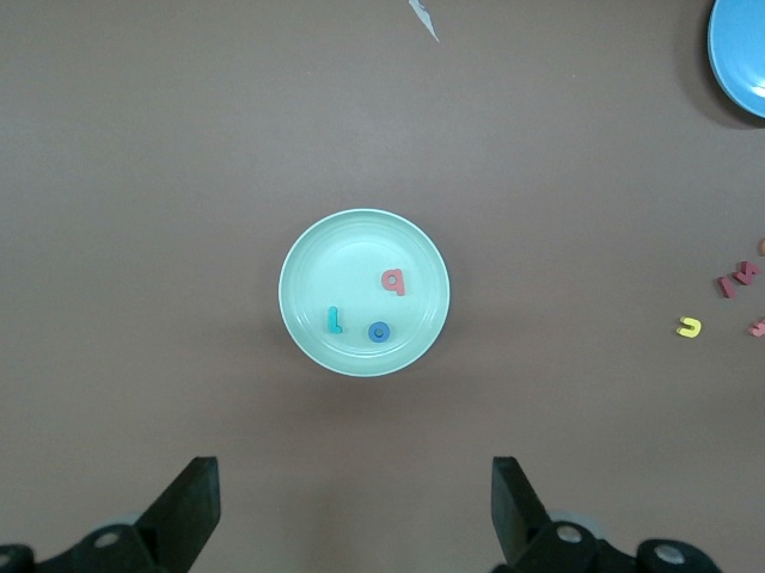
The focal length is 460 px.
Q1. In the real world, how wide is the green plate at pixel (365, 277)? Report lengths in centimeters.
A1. 19.7 cm

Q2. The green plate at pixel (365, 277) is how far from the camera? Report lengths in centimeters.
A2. 55.5 cm

